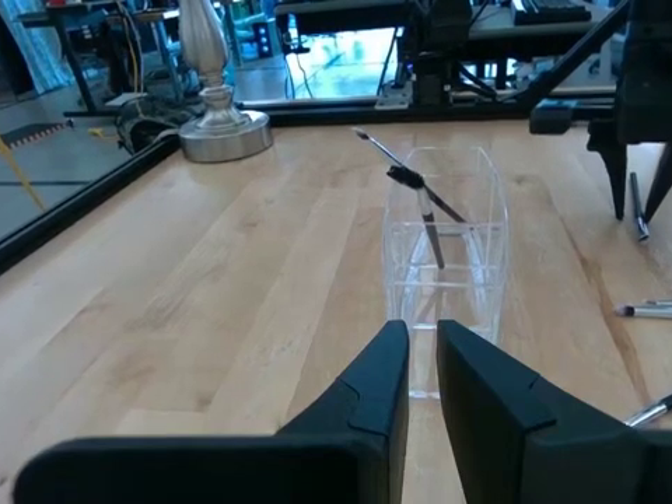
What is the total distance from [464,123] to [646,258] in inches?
14.77

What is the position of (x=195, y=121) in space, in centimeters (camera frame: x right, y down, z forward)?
(-19.4, -18.2, 64.7)

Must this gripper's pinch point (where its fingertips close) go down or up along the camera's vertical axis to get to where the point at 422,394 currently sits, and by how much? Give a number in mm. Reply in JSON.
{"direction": "down", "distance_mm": 58}

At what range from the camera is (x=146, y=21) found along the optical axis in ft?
11.282

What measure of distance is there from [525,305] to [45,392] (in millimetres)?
307

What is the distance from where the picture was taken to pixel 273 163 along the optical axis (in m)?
0.587

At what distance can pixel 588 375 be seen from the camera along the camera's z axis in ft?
0.785

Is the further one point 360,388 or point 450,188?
point 450,188

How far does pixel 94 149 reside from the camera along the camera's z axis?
330.1 cm

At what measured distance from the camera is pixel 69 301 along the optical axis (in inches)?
14.48

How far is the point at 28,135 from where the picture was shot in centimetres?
373.1

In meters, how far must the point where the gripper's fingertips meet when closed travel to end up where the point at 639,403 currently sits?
0.186

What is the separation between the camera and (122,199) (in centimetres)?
53.9

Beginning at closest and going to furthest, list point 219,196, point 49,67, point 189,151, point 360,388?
point 360,388, point 219,196, point 189,151, point 49,67

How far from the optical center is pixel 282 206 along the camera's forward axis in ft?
1.553

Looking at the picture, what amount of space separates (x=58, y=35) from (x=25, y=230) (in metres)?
4.156

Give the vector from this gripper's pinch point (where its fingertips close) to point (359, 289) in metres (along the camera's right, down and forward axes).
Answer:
(-0.001, 0.007, 0.227)

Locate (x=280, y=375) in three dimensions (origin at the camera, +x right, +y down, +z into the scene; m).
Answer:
(-0.032, 0.074, 0.272)

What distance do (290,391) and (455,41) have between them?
551 mm

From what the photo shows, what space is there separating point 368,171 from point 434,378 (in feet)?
1.059

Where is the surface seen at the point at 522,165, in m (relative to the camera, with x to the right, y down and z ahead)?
(0.210, -0.097, 0.493)

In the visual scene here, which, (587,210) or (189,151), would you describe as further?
(189,151)

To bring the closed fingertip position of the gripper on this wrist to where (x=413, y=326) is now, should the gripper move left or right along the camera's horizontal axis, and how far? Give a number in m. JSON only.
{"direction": "right", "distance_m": 0.032}

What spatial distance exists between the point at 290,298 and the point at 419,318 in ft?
0.316

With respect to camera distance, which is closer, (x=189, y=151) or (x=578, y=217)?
(x=578, y=217)

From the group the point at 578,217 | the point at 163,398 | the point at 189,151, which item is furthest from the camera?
the point at 189,151

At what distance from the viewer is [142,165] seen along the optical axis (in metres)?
0.609
